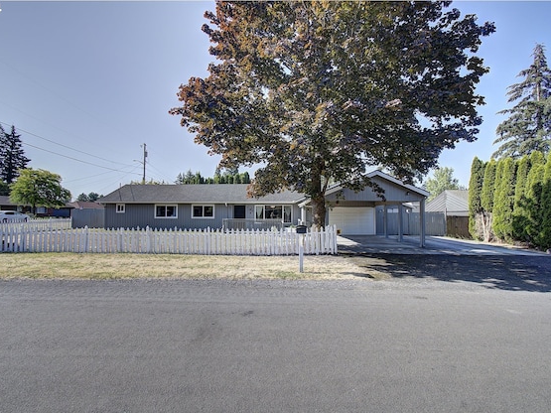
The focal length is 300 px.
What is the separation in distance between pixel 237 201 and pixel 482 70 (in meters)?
17.4

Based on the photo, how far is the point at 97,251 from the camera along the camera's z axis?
11434 millimetres

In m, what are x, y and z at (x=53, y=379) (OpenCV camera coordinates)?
(-2.10, 1.63, 2.83)

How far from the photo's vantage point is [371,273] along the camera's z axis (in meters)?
8.24

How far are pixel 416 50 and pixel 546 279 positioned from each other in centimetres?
685

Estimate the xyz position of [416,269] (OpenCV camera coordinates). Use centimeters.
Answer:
(415, 186, 889)

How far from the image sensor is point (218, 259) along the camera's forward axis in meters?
10.3

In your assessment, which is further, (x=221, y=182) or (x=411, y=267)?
(x=221, y=182)

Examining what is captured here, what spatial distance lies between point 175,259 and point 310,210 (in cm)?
1355

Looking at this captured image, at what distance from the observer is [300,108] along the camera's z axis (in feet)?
32.7

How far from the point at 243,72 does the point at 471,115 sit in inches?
300

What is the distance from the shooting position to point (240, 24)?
10.0 meters

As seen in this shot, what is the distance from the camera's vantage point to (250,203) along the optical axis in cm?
2369

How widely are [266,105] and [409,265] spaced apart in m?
7.23

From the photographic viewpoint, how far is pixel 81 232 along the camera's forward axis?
11.6m

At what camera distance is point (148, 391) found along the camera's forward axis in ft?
8.73

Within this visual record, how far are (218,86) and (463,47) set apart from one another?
7.73 m

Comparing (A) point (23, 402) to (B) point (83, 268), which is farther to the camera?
(B) point (83, 268)

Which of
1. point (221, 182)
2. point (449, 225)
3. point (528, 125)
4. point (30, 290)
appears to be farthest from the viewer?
point (221, 182)

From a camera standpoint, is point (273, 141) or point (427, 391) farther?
point (273, 141)

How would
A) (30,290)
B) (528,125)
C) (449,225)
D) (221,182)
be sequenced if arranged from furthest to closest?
1. (221,182)
2. (528,125)
3. (449,225)
4. (30,290)

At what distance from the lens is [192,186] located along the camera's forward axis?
89.3 feet

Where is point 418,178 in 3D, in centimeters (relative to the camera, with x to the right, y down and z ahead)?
(659, -130, 1390)
